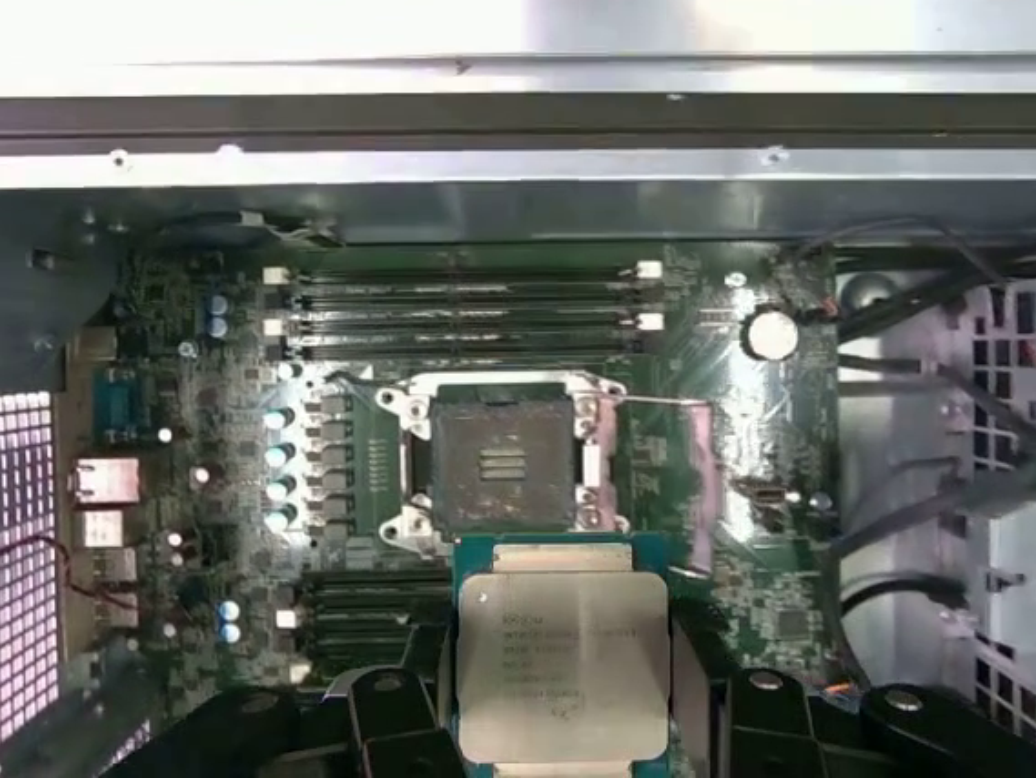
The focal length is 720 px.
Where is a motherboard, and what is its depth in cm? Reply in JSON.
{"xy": [321, 414], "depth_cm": 30.0}
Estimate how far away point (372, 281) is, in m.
0.300
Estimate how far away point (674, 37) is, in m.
0.149
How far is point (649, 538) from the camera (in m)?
0.152
